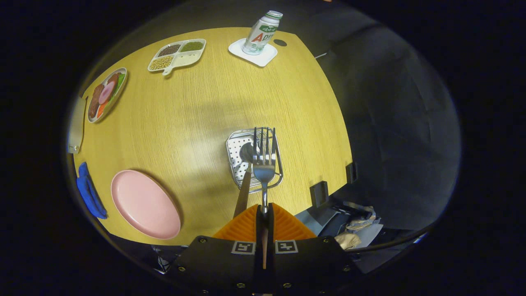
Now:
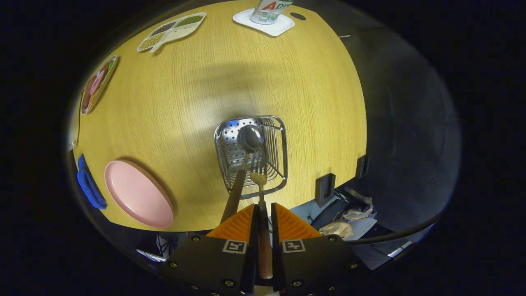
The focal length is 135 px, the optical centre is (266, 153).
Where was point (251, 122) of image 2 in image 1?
[250, 140]
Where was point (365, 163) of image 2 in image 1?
[354, 169]
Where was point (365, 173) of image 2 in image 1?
[355, 178]
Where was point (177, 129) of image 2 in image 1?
[188, 146]
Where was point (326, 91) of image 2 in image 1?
[306, 111]
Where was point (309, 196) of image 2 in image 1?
[306, 204]
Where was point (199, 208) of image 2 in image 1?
[206, 219]
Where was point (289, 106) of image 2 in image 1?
[278, 126]
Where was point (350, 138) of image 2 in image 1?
[335, 148]
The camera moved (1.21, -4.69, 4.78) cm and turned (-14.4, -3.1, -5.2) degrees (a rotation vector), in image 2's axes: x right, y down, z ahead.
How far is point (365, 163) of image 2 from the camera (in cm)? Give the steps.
Same point in image 1: (354, 169)
Lens distortion: too large to triangulate
Depth ≈ 38.7 cm
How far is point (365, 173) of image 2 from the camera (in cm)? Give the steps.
Same point in image 1: (355, 178)
Lens distortion: too large to triangulate
Depth ≈ 39.8 cm
